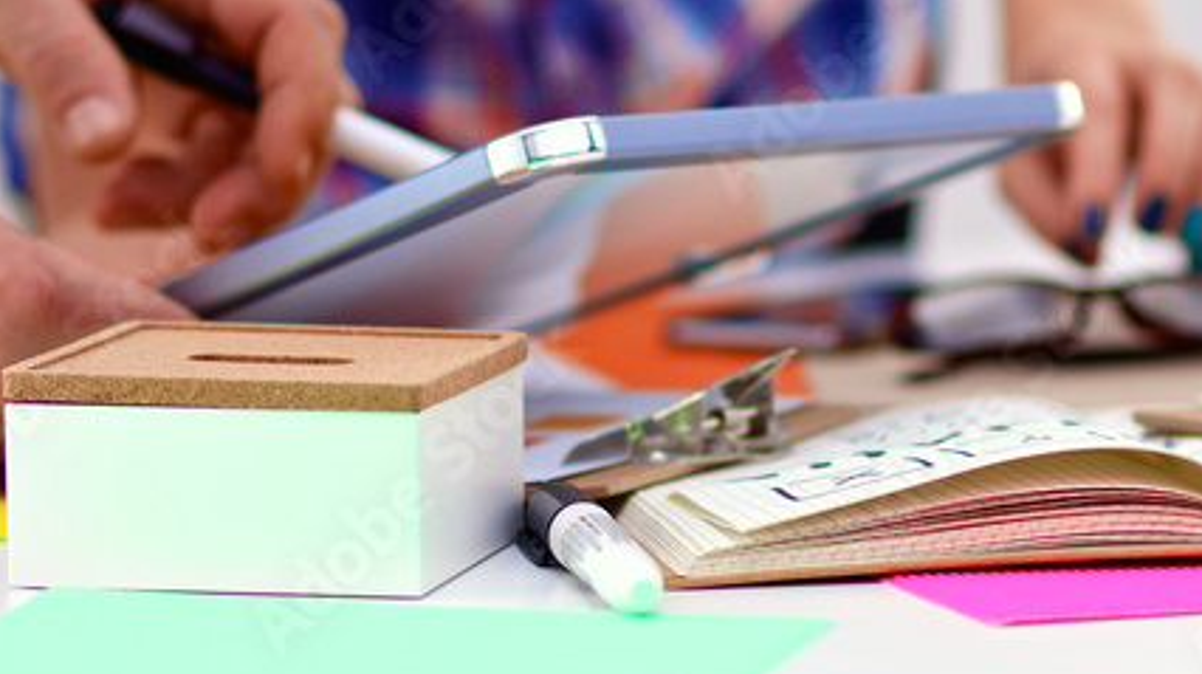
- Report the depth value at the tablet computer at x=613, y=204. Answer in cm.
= 76
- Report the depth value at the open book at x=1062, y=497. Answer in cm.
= 66
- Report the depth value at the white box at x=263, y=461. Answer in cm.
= 64
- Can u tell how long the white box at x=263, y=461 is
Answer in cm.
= 12
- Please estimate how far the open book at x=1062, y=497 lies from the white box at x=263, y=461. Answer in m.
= 0.19
